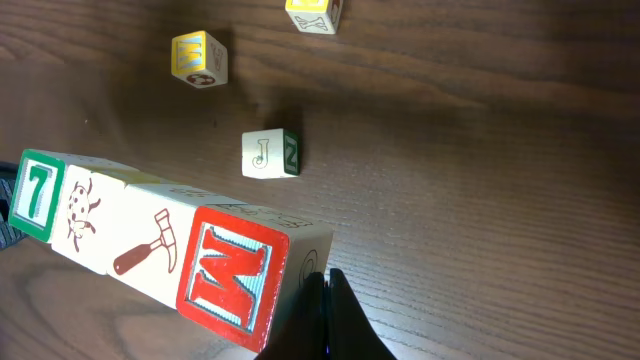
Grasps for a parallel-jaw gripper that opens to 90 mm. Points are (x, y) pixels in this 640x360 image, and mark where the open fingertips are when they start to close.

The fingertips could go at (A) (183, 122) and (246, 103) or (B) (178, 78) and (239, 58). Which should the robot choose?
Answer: B

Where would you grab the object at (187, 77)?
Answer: [[198, 21], [233, 107]]

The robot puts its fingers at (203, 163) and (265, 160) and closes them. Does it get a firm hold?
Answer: No

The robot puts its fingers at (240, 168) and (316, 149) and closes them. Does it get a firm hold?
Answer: Yes

